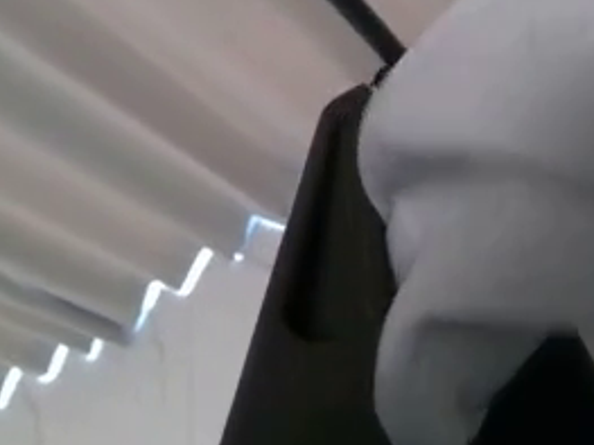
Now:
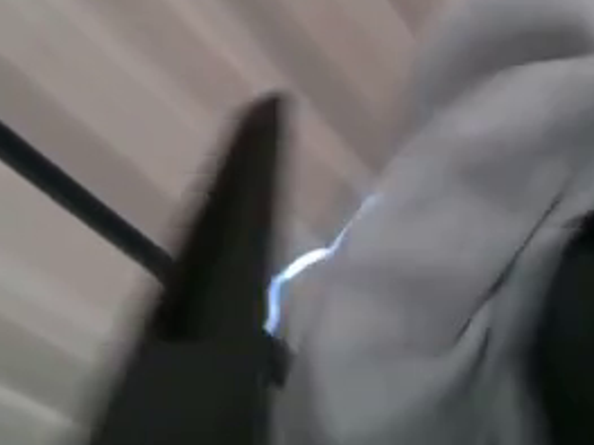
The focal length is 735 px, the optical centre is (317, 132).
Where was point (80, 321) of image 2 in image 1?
[256, 105]
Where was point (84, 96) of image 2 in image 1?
out of view
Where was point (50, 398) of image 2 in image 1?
[225, 172]
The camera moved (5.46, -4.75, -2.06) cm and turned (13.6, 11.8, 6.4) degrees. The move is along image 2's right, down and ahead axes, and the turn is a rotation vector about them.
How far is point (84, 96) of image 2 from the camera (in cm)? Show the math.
Same point in image 1: out of view, so can't triangulate
Depth by eye ~ 123.1 cm
